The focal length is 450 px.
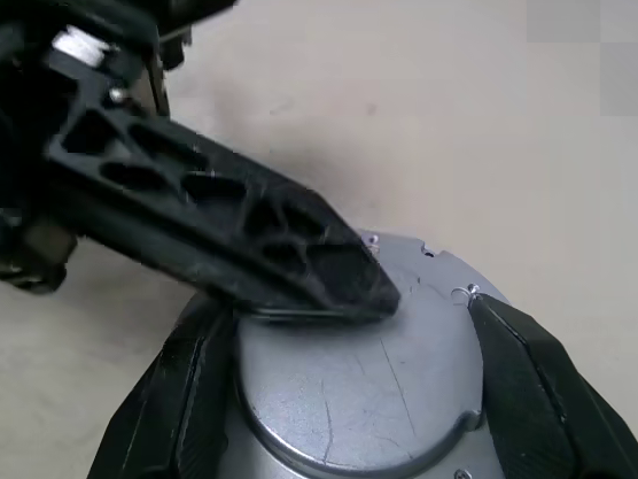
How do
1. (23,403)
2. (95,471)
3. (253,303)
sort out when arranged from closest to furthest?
(95,471) < (253,303) < (23,403)

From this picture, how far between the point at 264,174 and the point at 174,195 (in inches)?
0.66

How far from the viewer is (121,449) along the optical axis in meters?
0.06

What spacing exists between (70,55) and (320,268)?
61 millimetres

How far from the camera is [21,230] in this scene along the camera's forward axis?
69 millimetres

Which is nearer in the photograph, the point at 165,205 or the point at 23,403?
the point at 165,205

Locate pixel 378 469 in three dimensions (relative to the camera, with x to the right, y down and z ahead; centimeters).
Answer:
(1.0, 4.0, 7.8)

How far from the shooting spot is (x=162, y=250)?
79mm

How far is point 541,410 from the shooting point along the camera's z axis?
0.234 feet

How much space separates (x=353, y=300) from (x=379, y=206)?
3.66 inches

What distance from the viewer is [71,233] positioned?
0.264 feet

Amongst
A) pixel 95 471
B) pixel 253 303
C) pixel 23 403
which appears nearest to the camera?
pixel 95 471

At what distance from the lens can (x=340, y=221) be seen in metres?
0.09

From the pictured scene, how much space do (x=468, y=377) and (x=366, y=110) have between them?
149 millimetres

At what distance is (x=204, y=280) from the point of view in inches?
3.22

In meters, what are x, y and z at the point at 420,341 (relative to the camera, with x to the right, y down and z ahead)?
(0.021, 0.021, 0.095)

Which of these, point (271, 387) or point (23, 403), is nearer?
point (271, 387)

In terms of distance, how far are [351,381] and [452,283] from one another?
0.04 metres

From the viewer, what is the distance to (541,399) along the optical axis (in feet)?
0.24

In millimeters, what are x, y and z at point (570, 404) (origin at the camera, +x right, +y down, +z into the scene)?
(38, 25, 69)

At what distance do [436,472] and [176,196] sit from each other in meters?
0.07

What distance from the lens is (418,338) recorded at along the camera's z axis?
0.10m

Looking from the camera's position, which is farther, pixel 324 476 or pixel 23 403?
pixel 23 403
